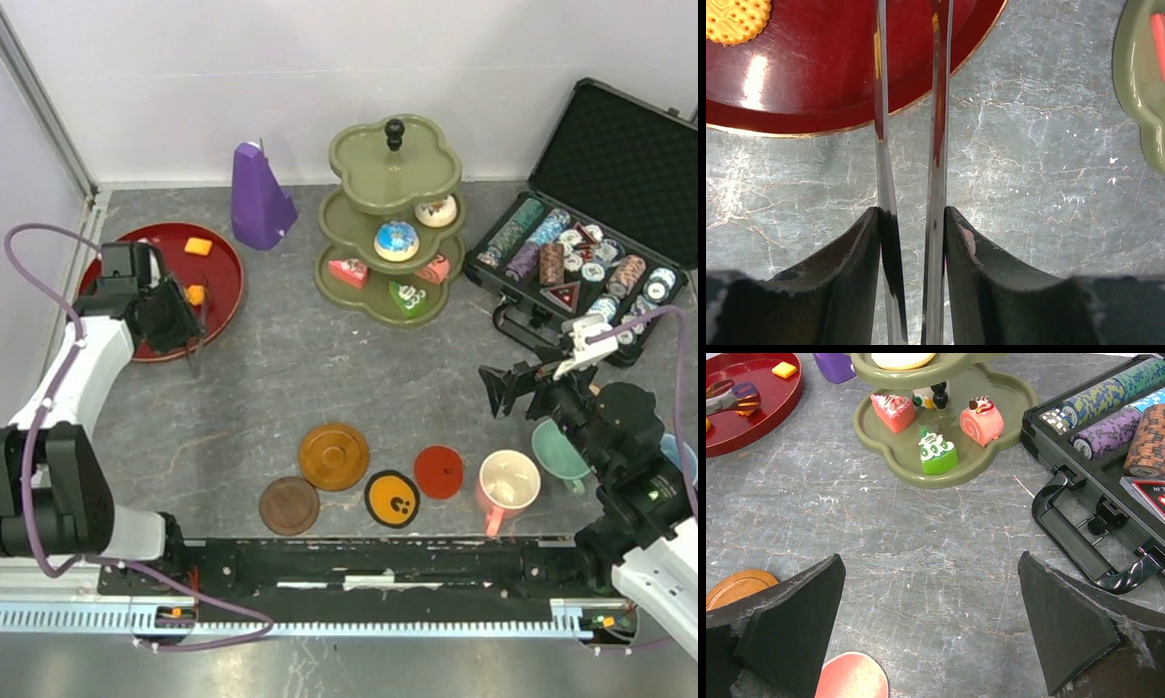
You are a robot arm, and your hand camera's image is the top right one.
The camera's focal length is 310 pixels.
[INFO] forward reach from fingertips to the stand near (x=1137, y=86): 157 mm
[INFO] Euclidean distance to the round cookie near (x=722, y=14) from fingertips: 148 mm
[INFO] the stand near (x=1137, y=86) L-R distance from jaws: right 204 mm
